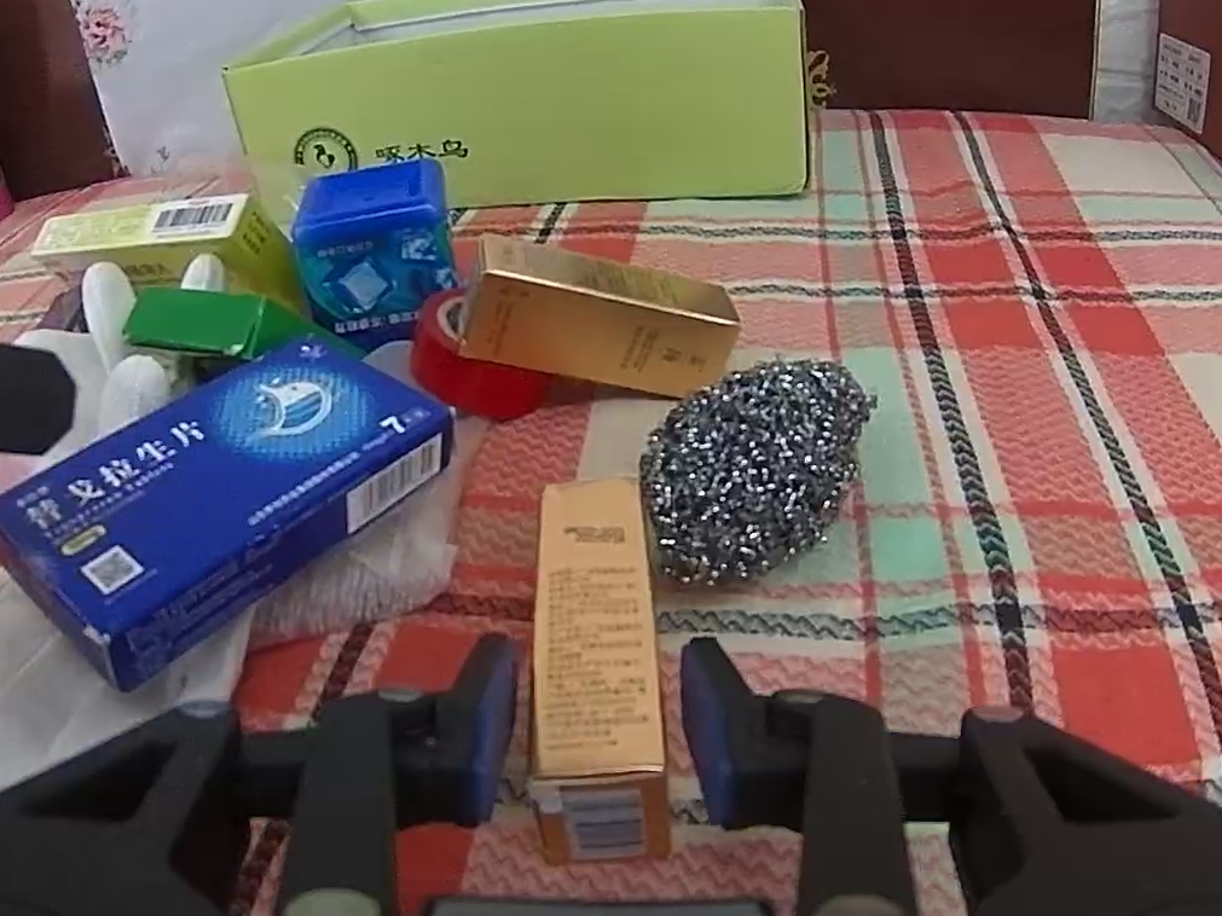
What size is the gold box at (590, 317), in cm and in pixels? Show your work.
True size: about 8.1 cm
Opposite edges: (469, 293), (733, 347)
Apparent size = sqrt((733 - 469)^2 + (347 - 293)^2) = 269 px
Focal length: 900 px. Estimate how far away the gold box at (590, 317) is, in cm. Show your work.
Distance = focal length * true size / apparent size = 900 * 8.1 / 269 = 27.1 cm
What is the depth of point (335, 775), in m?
0.076
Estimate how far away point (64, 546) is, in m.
0.164
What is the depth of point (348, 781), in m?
0.075
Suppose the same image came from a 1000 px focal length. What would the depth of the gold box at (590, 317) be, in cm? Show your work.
Distance = focal length * true size / apparent size = 1000 * 8.1 / 269 = 30.1 cm
